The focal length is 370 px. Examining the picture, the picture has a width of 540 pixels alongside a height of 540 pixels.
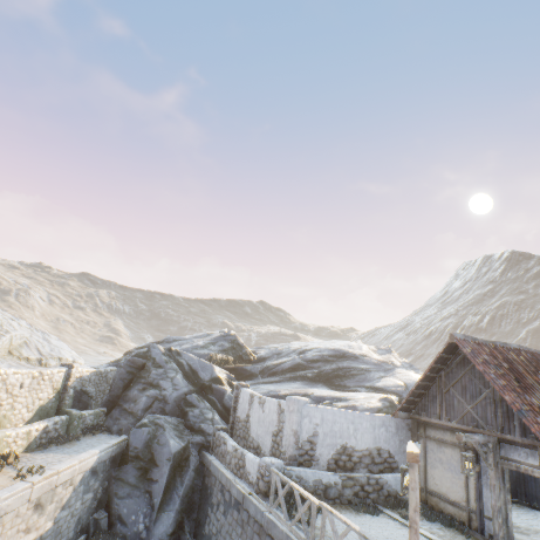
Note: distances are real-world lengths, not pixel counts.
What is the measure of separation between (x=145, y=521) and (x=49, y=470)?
5.85m

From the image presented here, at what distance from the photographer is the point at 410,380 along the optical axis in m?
27.9

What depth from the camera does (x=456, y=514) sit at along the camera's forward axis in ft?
43.6

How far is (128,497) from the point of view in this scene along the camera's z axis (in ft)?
58.4

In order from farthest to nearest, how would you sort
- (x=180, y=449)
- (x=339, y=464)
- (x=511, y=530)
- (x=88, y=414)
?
(x=88, y=414) → (x=180, y=449) → (x=339, y=464) → (x=511, y=530)

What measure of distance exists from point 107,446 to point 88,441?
184 centimetres

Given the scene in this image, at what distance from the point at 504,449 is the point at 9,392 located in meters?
17.9

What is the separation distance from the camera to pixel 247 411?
61.1 feet

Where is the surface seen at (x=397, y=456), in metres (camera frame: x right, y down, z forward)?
(5.02, 7.21, 15.49)

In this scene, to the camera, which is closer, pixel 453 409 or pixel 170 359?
pixel 453 409

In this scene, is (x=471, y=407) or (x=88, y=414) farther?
(x=88, y=414)

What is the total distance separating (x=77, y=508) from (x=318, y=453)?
9.50 meters

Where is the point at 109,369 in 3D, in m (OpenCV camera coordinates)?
(-10.02, 6.13, 24.54)

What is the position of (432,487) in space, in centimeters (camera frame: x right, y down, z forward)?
(586, 773, 1429)

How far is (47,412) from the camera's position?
1849 centimetres

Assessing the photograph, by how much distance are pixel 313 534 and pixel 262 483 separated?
3.65 m

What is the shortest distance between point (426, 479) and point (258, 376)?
16085 mm

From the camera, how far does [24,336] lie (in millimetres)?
26528

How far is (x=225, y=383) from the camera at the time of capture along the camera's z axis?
2401 cm

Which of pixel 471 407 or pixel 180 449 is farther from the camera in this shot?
pixel 180 449

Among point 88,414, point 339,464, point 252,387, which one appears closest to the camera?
point 339,464

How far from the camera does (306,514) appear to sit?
12770 mm

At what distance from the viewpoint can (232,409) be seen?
20.1 metres
